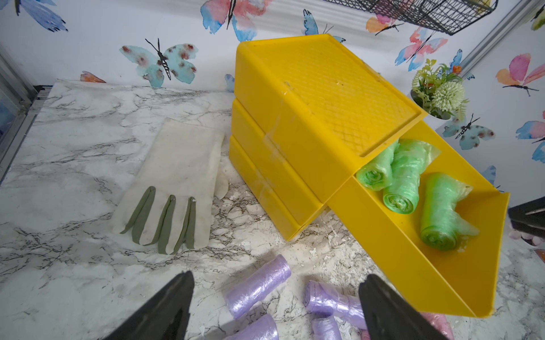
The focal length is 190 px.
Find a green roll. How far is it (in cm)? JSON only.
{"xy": [443, 225], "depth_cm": 21.1}
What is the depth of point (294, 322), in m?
0.290
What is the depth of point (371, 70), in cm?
28.1
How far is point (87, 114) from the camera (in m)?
0.388
